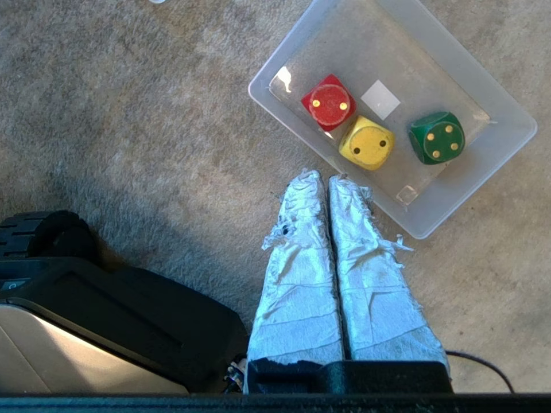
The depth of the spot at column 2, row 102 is 48.2 centimeters.
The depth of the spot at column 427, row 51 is 42.1 centimeters.
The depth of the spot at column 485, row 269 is 51.6 centimeters.
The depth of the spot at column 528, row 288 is 52.4 centimeters.
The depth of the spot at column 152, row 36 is 44.3 centimeters.
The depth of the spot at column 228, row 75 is 45.1 centimeters.
